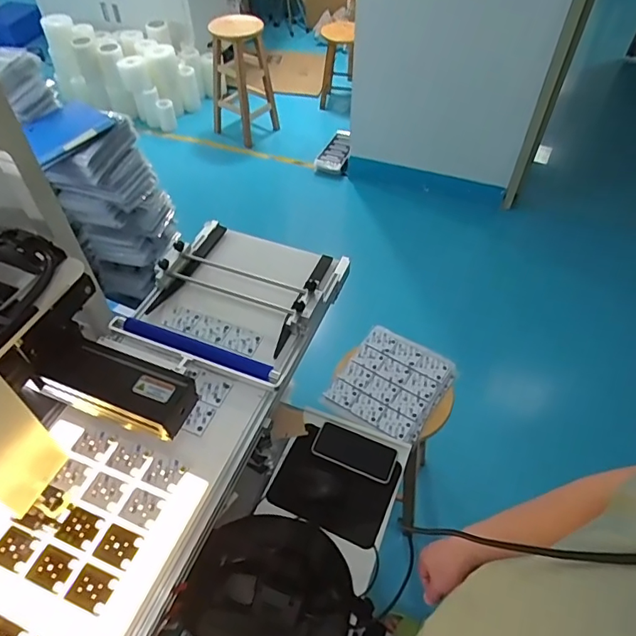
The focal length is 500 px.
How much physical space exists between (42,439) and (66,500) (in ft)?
0.529

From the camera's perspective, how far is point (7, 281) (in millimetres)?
1034

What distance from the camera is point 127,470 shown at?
0.824 metres

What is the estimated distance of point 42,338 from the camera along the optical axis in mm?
812

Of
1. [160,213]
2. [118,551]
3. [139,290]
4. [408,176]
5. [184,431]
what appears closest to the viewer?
[118,551]

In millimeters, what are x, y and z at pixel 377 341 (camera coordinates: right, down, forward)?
(150, 60, 1257)

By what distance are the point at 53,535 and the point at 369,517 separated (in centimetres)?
51.9

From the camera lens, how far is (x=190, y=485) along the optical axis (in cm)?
81.2

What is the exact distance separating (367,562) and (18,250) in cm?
78.7

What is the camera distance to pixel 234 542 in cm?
83.6

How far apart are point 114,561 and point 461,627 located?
55.3 cm

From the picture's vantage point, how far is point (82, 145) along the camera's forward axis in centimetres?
162.9

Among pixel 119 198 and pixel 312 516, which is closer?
pixel 312 516

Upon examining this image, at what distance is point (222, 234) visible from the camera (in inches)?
47.88

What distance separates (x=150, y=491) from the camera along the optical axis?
2.635 feet

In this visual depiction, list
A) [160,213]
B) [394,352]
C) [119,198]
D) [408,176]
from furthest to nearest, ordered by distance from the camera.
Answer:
[408,176] > [160,213] > [119,198] > [394,352]

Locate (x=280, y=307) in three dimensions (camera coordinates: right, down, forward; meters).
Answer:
(-0.077, -0.021, 1.014)

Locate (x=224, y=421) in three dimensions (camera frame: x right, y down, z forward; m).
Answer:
(-0.167, 0.184, 0.887)

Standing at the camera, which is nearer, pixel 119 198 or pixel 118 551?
pixel 118 551

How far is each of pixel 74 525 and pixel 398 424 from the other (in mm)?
658

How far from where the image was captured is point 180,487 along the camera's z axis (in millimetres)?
811

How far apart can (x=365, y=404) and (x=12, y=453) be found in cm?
72.1

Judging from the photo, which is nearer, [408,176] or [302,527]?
[302,527]
